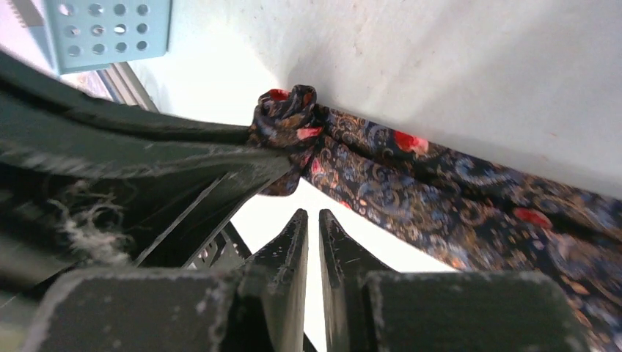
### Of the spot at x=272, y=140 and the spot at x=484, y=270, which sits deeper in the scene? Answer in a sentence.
I'd go with the spot at x=272, y=140.

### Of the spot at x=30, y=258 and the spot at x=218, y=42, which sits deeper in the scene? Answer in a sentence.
I'd go with the spot at x=218, y=42.

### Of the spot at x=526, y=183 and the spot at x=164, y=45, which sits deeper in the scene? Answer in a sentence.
I'd go with the spot at x=164, y=45.

